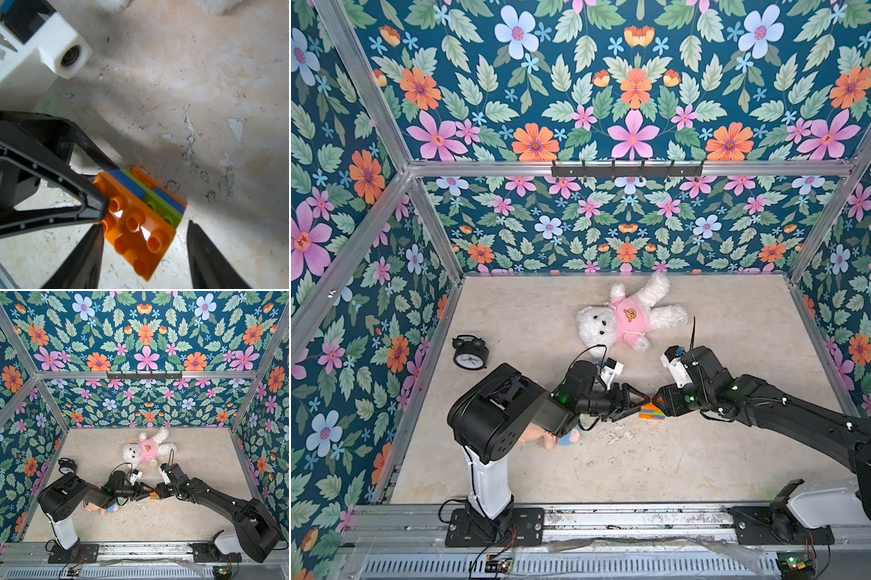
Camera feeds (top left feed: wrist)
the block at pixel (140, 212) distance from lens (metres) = 0.099
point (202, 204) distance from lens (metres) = 0.154
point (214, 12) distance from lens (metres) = 0.159
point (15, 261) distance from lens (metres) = 0.233
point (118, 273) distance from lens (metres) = 0.178
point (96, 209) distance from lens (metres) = 0.093
